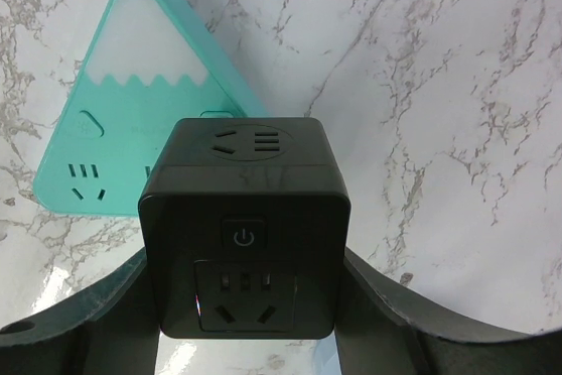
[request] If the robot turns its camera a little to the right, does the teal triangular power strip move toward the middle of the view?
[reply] no
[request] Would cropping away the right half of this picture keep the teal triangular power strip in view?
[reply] yes
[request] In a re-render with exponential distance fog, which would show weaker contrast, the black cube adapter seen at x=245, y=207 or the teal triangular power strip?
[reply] the teal triangular power strip
